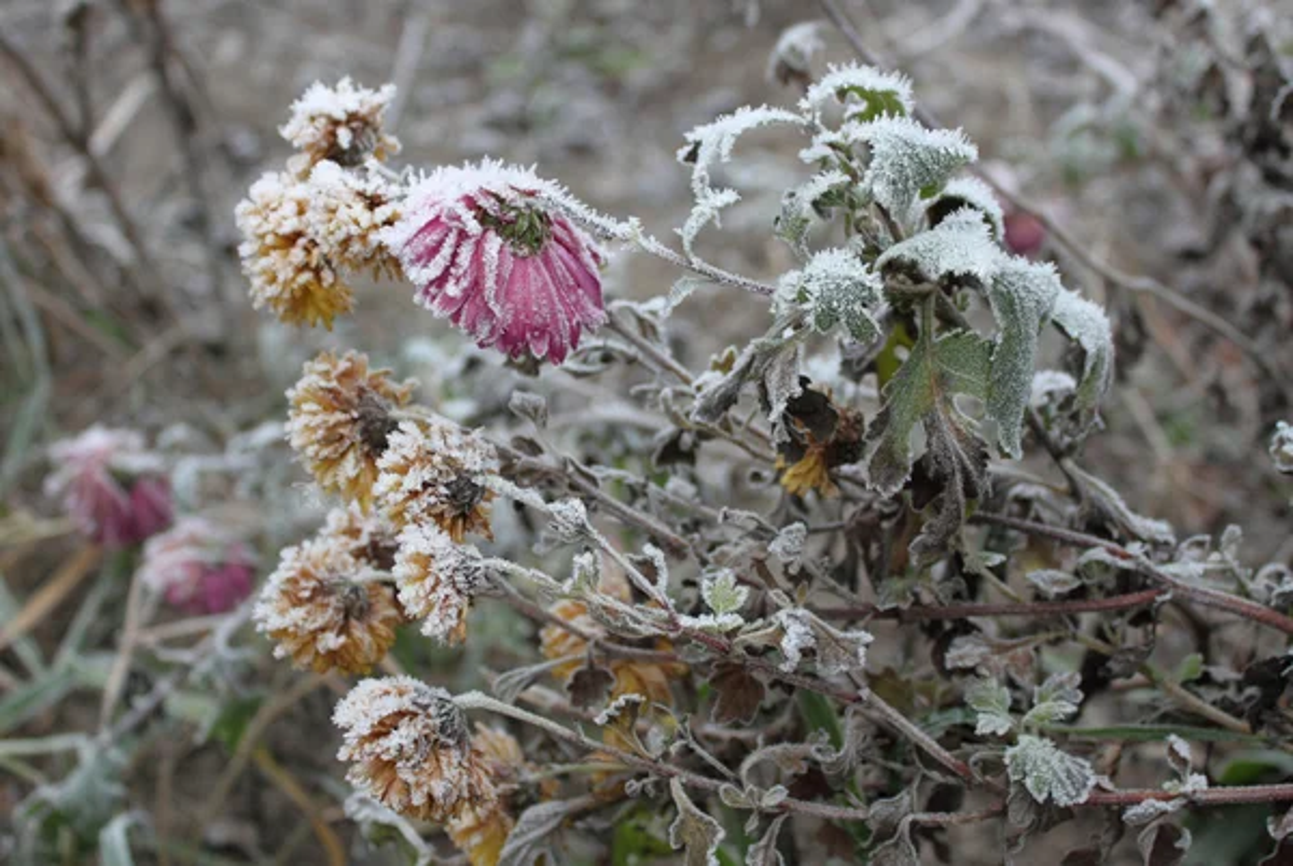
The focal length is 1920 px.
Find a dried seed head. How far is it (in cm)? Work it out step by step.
Pixel: (412, 750)
Edges: (348, 694), (488, 813)
Apparent size = sqrt((488 - 348)**2 + (813 - 694)**2) = 184 px
Physical size ~ 3.9 cm
Distance = focal length * physical size / apparent size = 1920 * 3.9 / 184 = 40.7 cm
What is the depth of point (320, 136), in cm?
43.2
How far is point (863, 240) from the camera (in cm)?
42.2
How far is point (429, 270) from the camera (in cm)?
39.5
